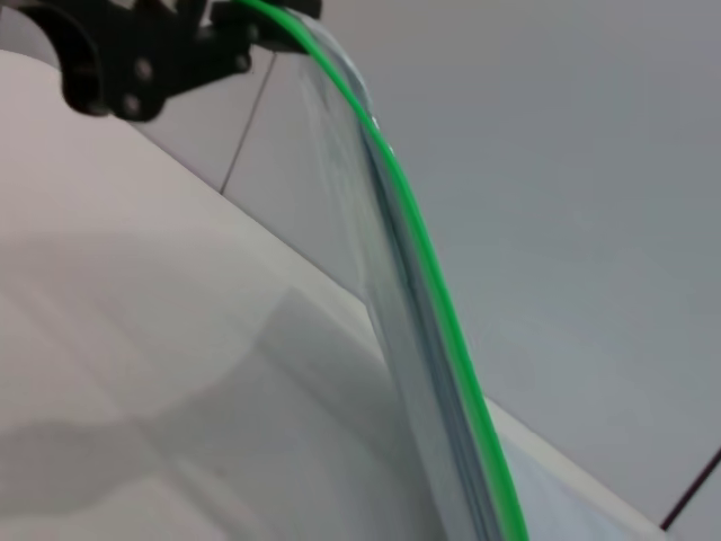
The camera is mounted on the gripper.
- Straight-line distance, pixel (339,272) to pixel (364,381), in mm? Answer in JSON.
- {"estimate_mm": 139}
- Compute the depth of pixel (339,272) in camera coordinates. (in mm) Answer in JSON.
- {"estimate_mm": 505}
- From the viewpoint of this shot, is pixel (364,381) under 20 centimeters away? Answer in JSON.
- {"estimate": false}
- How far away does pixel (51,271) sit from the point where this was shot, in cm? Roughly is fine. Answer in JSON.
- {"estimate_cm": 34}
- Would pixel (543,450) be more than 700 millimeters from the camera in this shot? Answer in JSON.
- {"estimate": false}
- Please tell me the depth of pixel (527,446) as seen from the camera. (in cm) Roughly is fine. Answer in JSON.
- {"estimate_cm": 40}
